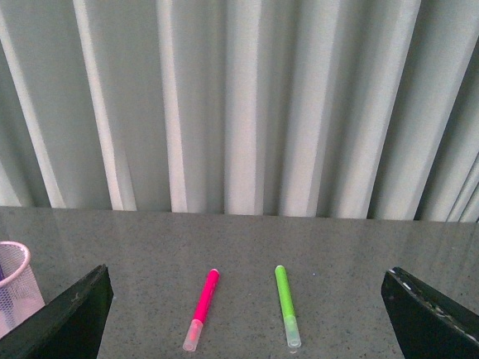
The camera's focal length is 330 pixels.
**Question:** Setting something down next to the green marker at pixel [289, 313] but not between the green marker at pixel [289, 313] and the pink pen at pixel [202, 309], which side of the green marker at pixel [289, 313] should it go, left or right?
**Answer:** Right

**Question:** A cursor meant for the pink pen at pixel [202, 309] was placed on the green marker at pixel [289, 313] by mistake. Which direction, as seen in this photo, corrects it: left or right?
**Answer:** Left

